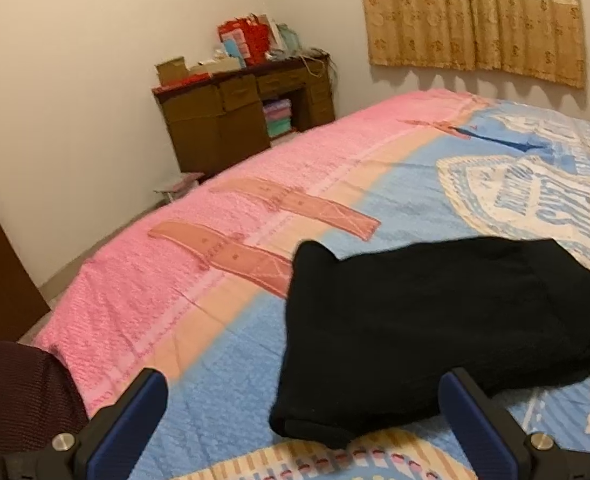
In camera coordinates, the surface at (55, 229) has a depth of 1542 millimeters.
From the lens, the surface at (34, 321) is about 1348 millimeters away.
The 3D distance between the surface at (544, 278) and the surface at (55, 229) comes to 2073 millimeters.
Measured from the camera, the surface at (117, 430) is 66 millimeters away.
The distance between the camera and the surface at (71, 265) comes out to 1650 millimeters.
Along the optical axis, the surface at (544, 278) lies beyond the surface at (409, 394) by 44 millimeters.
